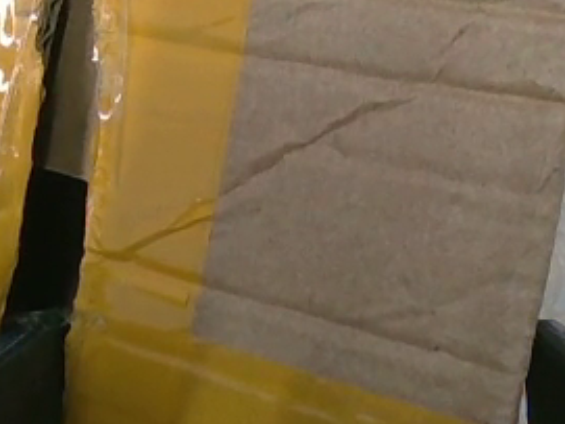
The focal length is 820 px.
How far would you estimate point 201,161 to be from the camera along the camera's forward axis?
0.116 meters

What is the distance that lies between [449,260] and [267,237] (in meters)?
0.025

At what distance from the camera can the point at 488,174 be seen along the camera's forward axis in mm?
109

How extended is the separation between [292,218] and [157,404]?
3.4 centimetres

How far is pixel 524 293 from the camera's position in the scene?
108 millimetres

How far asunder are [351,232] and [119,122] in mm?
37

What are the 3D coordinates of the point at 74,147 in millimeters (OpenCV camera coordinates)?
(-33, -10, 130)

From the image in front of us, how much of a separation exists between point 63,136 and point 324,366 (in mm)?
55

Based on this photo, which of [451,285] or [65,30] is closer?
[451,285]

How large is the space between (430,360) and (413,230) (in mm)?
18

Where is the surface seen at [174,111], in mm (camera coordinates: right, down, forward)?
(-15, -14, 118)

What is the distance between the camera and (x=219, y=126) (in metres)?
0.116

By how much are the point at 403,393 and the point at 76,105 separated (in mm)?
67

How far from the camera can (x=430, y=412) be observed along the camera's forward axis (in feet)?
0.360

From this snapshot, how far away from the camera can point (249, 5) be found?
0.116 metres

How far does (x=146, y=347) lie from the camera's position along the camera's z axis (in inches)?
4.72

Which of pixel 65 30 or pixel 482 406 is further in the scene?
pixel 65 30

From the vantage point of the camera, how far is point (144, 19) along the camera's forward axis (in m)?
0.120

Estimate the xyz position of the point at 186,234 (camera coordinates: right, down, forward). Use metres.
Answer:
(-0.013, 0.003, 0.117)

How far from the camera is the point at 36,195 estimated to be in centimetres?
13.2

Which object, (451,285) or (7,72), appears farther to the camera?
(7,72)
